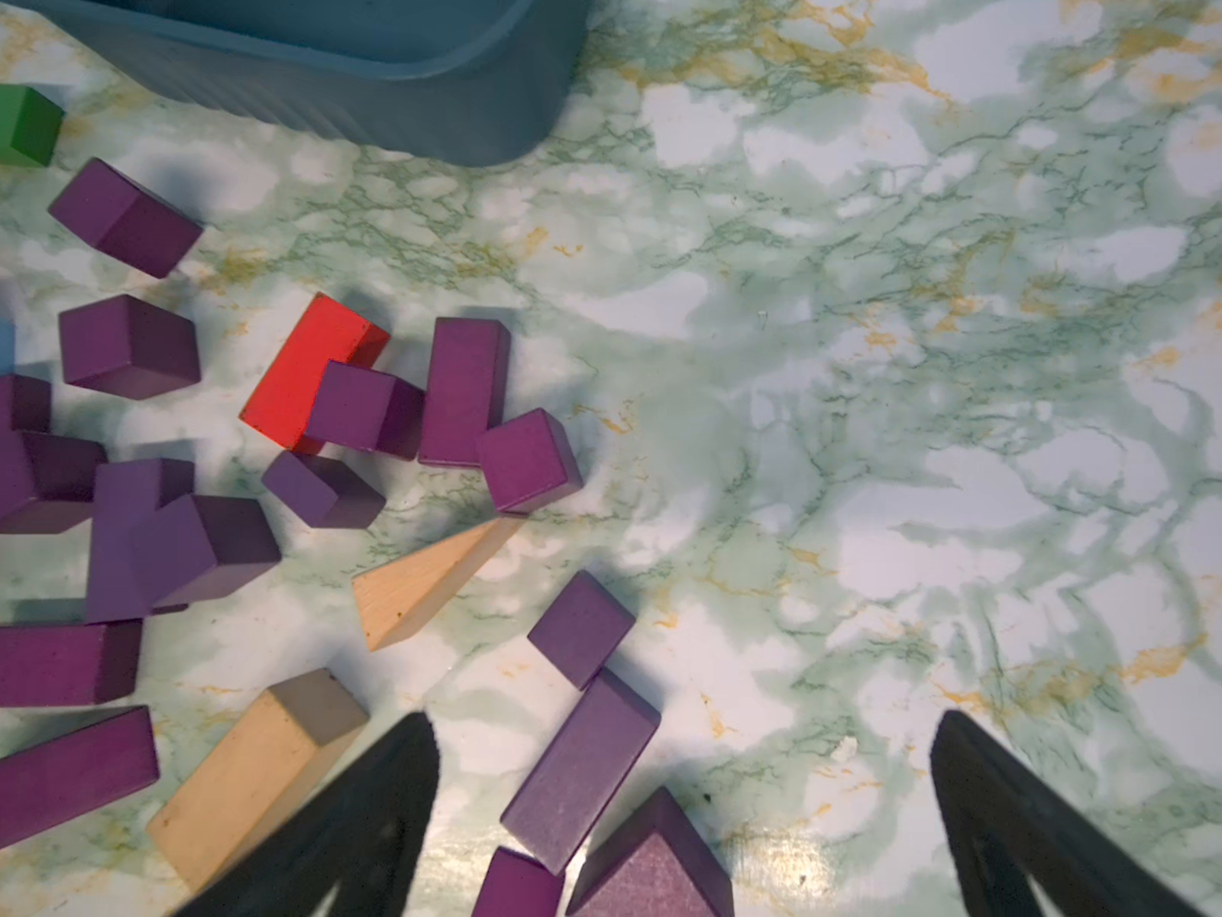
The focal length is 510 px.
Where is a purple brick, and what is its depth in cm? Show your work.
Location: (562, 797)
Edge pixels: (547, 749), (613, 793)
Size in pixels = √((613 - 547)² + (793 - 749)²) = 79 px
True size ≈ 2.9 cm
Depth = focal length · true size / size in pixels = 510 · 2.9 / 79 = 18.7 cm
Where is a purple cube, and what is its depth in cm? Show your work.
Location: (109, 212)
Edge pixels: (103, 253), (145, 190)
Size in pixels = √((145 - 103)² + (253 - 190)²) = 76 px
True size ≈ 3.0 cm
Depth = focal length · true size / size in pixels = 510 · 3.0 / 76 = 20.1 cm
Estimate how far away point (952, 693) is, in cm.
20.7
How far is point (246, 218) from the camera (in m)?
0.243
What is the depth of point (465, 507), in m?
0.221
